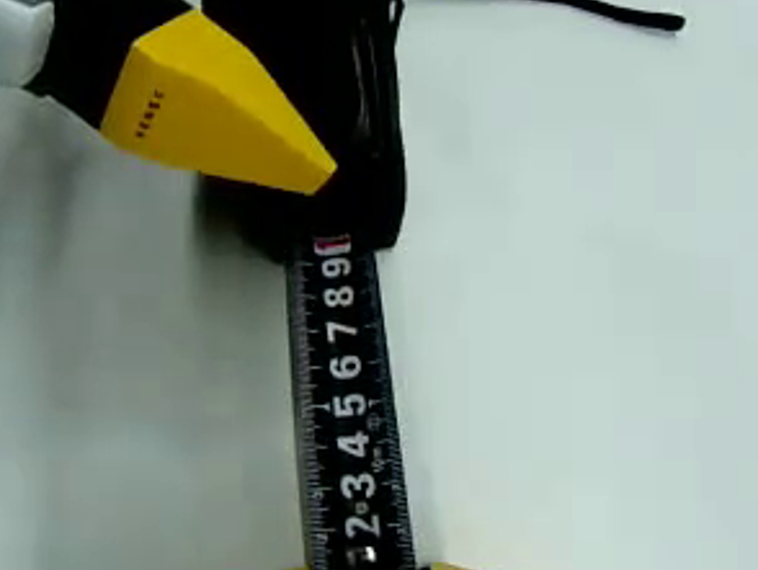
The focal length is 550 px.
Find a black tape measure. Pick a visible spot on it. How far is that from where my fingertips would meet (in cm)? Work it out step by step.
Where the fingertips would meet: pixel (391, 560), depth ≈ 12.5 cm
Black tape measure: pixel (357, 524), depth ≈ 11.5 cm
Ahead = object depth − fingertip depth = 11.5 − 12.5 = -1.0 cm
Right of the fingertips ≈ -0.8 cm
Down from the fingertips ≈ -1.4 cm
Distance = √(ahead² + right² + down²) = √((-1.0)² + (-0.8)² + (-1.4)²) = 1.9 cm
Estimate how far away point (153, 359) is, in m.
0.152
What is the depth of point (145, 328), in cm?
15.6
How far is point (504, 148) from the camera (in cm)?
17.4
